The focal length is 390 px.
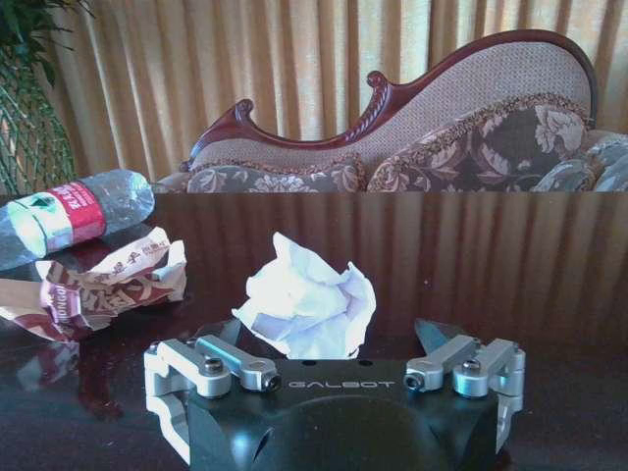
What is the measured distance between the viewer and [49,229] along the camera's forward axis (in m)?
0.332

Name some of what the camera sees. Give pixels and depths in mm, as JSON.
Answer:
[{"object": "crumpled white paper wad", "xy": [306, 307], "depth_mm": 204}, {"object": "crumpled pinkish-white printed wrapper", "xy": [103, 285], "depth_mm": 231}]

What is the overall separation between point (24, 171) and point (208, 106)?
98.3cm

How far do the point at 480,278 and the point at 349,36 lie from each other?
1981mm

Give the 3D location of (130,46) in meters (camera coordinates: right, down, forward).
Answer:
(-1.025, -1.090, 2.173)

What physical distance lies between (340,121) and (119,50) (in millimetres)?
1341

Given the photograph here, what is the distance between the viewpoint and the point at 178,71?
2180 millimetres

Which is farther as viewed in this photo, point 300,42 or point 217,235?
point 300,42

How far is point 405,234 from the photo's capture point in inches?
14.14

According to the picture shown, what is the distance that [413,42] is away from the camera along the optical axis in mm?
1875

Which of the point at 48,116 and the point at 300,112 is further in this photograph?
the point at 300,112

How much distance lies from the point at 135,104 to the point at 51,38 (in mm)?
540

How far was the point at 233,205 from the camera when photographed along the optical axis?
478mm

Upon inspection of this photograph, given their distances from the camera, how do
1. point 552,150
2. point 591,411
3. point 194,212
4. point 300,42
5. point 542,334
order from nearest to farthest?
1. point 591,411
2. point 542,334
3. point 194,212
4. point 552,150
5. point 300,42

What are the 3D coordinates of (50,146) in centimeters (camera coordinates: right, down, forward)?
(-121.0, -42.2, 176.9)

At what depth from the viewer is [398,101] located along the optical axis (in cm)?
154.9

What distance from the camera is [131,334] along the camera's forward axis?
237 mm

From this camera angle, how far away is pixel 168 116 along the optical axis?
2295 mm
